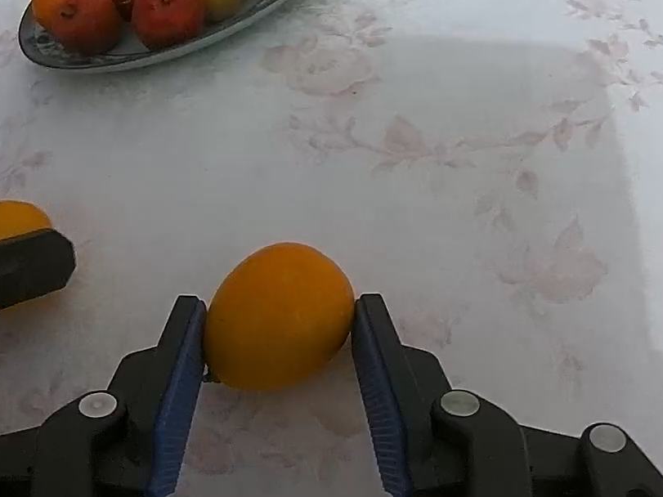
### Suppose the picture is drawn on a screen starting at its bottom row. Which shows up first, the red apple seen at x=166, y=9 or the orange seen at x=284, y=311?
the orange

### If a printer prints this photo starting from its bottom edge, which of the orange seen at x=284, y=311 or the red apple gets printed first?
the orange

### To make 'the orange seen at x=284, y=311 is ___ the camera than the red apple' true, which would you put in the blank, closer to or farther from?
closer to

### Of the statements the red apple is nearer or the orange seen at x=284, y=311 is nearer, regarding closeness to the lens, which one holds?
the orange is nearer

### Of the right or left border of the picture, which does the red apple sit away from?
right

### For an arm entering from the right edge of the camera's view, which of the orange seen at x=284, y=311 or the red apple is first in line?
the orange

